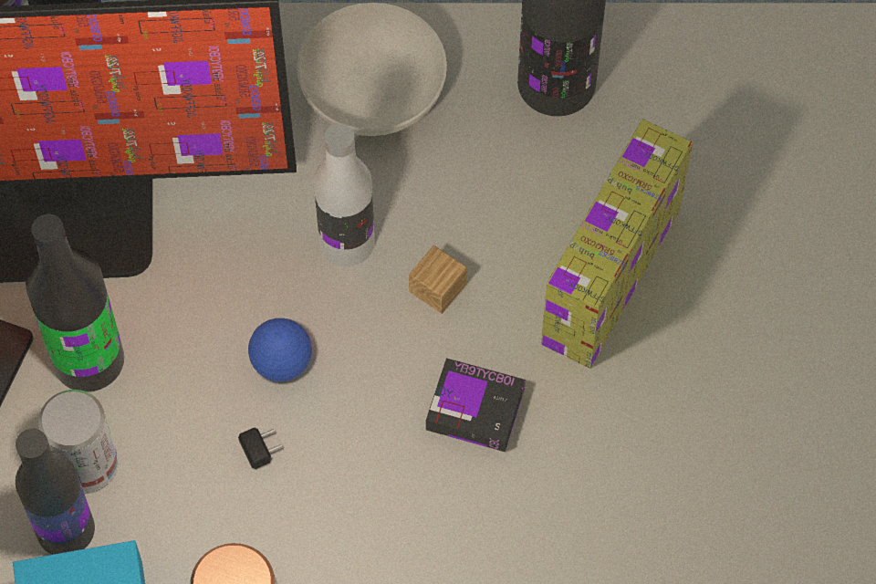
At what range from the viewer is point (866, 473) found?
2.501 meters

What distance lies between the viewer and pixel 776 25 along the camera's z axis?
8.985ft

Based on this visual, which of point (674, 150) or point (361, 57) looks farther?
point (361, 57)

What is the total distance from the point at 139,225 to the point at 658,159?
56.8 cm

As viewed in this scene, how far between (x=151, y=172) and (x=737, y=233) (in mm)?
634

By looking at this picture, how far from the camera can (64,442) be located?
93.85 inches

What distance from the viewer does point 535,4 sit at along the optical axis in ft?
8.222

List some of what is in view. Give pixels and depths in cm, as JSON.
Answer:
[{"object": "box", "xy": [615, 243], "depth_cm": 244.8}, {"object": "cube", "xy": [437, 279], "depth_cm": 254.9}]

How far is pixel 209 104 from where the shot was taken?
95.92 inches

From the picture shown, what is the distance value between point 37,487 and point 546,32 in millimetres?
713

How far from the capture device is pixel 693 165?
8.725ft

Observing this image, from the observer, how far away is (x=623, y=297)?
254.1cm

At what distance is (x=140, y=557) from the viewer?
2430 mm

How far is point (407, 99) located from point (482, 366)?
33.2 centimetres

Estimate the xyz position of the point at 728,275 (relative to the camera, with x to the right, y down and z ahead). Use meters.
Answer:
(0.313, -0.018, 2.601)

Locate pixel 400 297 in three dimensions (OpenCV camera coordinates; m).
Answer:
(-0.041, 0.006, 2.588)

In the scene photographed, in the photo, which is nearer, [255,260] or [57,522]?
[57,522]
